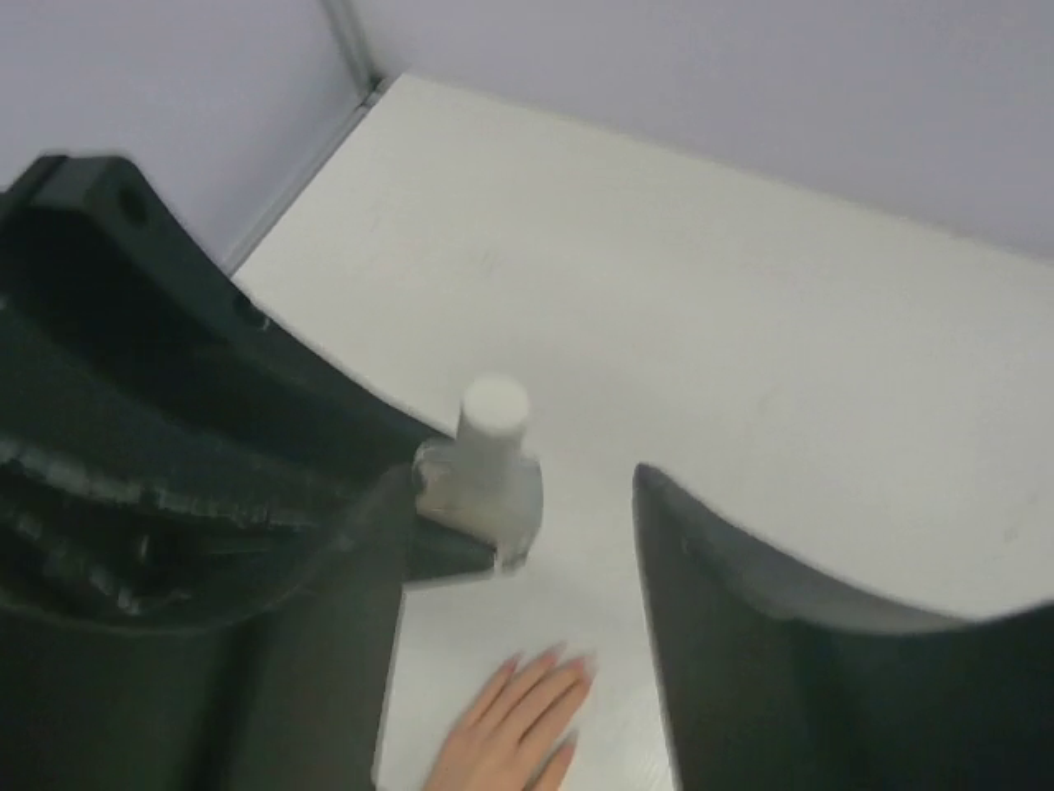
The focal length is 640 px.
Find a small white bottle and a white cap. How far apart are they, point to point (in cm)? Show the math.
Small white bottle: at (481, 485), depth ≈ 15.4 cm
White cap: at (496, 404), depth ≈ 14.1 cm
Difference in the image plane ≈ 2.0 cm
Depth difference = 15.4 - 14.1 = 1.3 cm
Distance = √(difference in the image plane² + depth difference²) = √(2.0² + 1.3²) = 2.4 cm
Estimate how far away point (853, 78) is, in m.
0.569
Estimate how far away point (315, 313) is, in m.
0.703
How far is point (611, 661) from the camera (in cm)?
51.6
